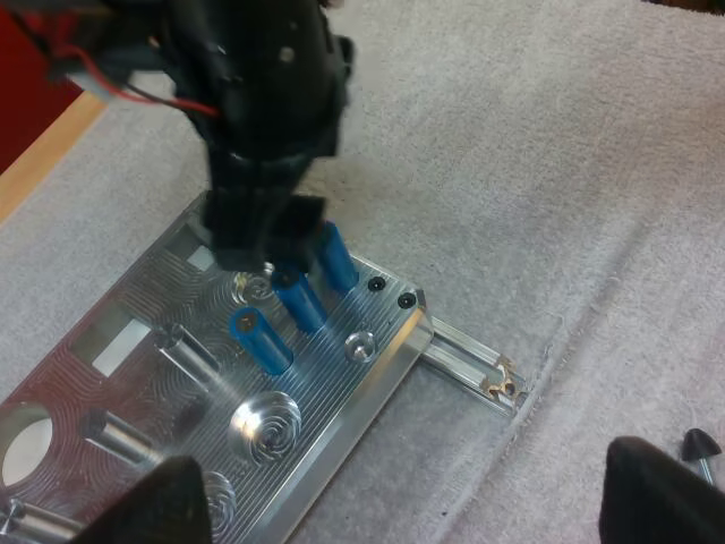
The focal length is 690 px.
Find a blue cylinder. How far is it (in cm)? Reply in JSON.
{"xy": [250, 328], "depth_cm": 34.6}
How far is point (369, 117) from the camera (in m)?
0.550
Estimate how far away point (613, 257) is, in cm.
43.6
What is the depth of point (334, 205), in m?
0.511
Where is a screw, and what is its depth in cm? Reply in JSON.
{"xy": [376, 283], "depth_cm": 39.9}
